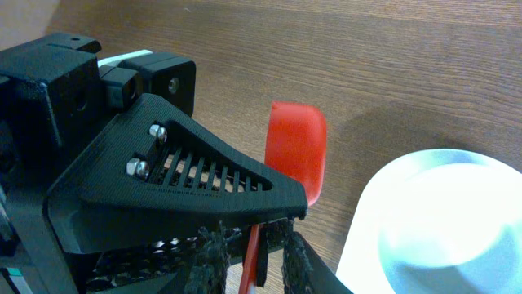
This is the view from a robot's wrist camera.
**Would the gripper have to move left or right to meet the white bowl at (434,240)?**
right

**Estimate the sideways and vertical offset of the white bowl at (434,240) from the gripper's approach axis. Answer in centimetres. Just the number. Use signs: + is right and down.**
14.8, 9.3

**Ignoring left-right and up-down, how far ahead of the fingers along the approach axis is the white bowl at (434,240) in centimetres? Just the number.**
9.8

